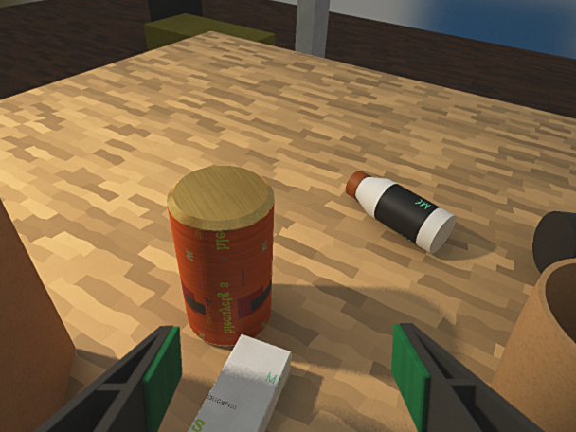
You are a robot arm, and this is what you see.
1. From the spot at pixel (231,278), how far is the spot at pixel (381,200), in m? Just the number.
0.20
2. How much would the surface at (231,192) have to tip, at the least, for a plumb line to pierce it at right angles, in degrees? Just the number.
0
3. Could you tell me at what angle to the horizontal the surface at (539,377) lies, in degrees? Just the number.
85
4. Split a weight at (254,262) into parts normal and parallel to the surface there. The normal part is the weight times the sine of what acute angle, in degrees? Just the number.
0
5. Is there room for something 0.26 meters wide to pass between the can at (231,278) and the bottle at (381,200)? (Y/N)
N
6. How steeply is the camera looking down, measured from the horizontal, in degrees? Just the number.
39
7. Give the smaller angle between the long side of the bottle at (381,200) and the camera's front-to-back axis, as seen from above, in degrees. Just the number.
44
